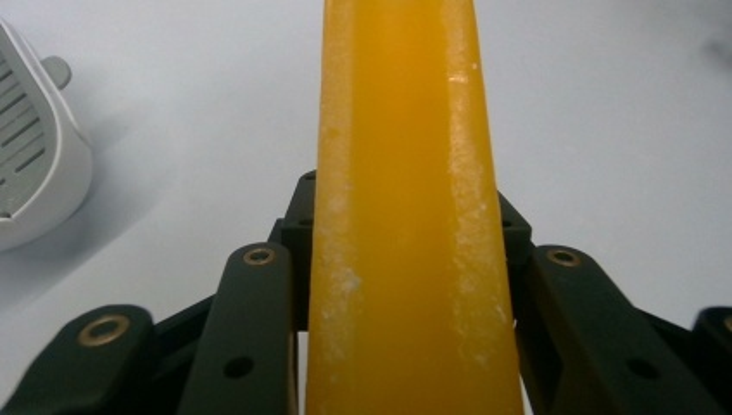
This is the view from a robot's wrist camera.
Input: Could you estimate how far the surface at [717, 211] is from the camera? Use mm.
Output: around 251 mm
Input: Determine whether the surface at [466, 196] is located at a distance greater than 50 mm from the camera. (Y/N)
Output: Y
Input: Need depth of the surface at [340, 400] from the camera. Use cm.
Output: around 6.4 cm
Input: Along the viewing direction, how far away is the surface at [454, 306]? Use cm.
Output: around 6.9 cm
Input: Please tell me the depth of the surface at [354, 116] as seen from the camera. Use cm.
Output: around 8.1 cm
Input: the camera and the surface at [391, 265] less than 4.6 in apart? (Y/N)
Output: Y
